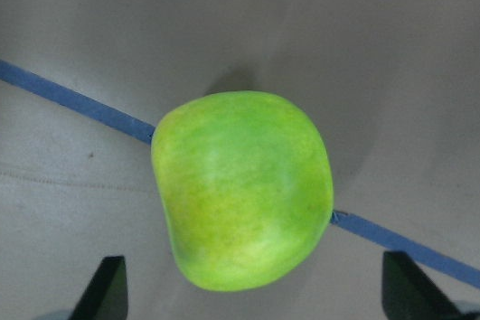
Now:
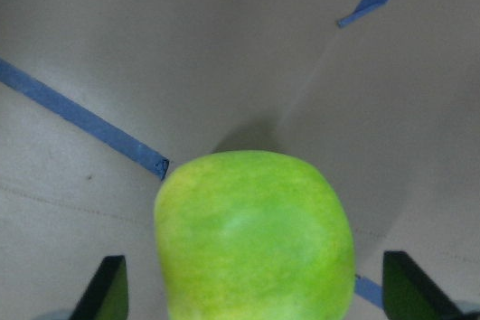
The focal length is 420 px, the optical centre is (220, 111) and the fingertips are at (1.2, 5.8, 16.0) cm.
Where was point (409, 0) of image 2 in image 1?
out of view
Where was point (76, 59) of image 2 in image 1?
[64, 48]
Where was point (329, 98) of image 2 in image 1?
[297, 53]
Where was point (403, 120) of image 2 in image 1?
[365, 65]
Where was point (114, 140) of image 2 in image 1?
[108, 119]
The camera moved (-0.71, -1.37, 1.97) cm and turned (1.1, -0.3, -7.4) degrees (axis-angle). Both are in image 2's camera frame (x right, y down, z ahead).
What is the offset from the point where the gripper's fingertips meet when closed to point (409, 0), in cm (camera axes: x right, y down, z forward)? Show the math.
In image 1: out of view, so can't triangulate
Depth ≈ 18.4 cm
Right of the camera = (x - centre x) · depth / focal length = (409 - 220) · 18.4 / 420 = 8.3 cm
Down from the camera = (y - centre y) · depth / focal length = (0 - 111) · 18.4 / 420 = -4.9 cm
Offset = (right, down, depth) - fingertips = (8.3, -4.9, 18.4) - (1.2, 5.8, 16.0) = (7.1, -10.7, 2.4) cm
If I closed now, would that point be between the fingertips? no
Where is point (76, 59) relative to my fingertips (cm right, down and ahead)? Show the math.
In image 1: (64, 48)
Lens distortion: small
Without the rotation = (64, 48) rotated by (-1.1, 0.3, 7.4) degrees = (76, 37)
Disparity in y = 37 - 59 = -22 px
Pixels from centre = 37 - 111 = -74 px
Depth = (focal length · move down - pixels from centre · move ahead) / disparity = (420 · (-1.37) - (-74) · 1.97) / (-22) = (-575.4 - (-145.78)) / (-22) = -429.62 / (-22) = 19.5 cm
Right of the camera = (x - centre x) · depth / focal length = (76 - 220) · 19.5 / 420 = -6.7 cm
Down from the camera = (y - centre y) · depth / focal length = (59 - 111) · 19.5 / 420 = -2.4 cm
Offset = (right, down, depth) - fingertips = (-6.7, -2.4, 19.5) - (1.2, 5.8, 16.0) = (-7.9, -8.2, 3.5) cm
If I closed now, would that point be between the fingertips? no
